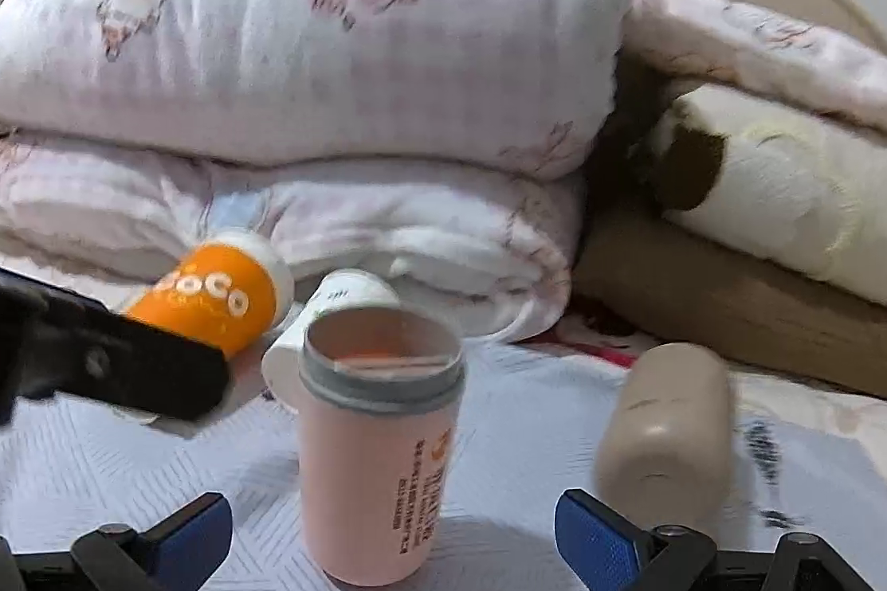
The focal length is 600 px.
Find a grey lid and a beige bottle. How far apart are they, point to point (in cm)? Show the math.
Grey lid: at (350, 369), depth ≈ 19.4 cm
Beige bottle: at (664, 455), depth ≈ 25.6 cm
Gap in the image plane ≈ 14.7 cm
Depth gap = 25.6 - 19.4 = 6.2 cm
Straight-line distance = √(gap in the image plane² + depth gap²) = √(14.7² + 6.2²) = 16.0 cm
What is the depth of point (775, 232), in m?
0.428
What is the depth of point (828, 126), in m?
0.393
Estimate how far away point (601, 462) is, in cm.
28.0
